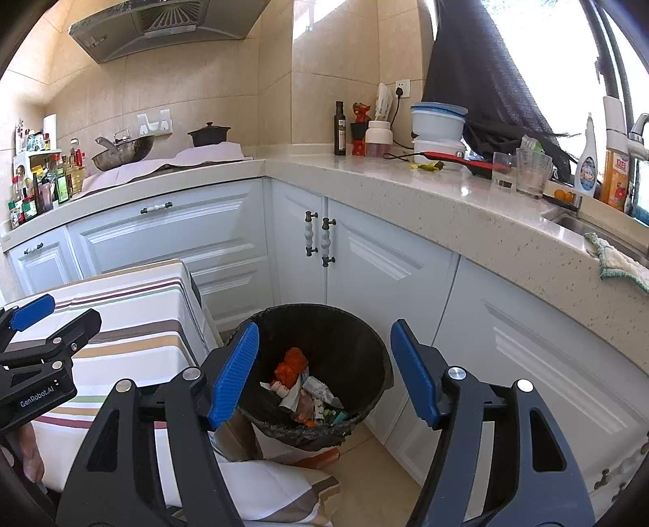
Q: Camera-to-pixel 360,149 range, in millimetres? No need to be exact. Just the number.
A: 963
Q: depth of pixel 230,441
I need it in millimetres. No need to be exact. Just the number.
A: 363
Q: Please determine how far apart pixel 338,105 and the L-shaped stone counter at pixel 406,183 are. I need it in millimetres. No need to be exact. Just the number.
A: 752
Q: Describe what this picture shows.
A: It shows a kitchen with pale cabinets and a speckled counter holding pots, bottles and containers, with a lined trash bin on the floor and black gripper jaws with blue pads in the foreground.
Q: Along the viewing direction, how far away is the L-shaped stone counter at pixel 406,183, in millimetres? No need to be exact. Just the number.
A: 322
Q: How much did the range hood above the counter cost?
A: The photo can't show what the range hood cost.
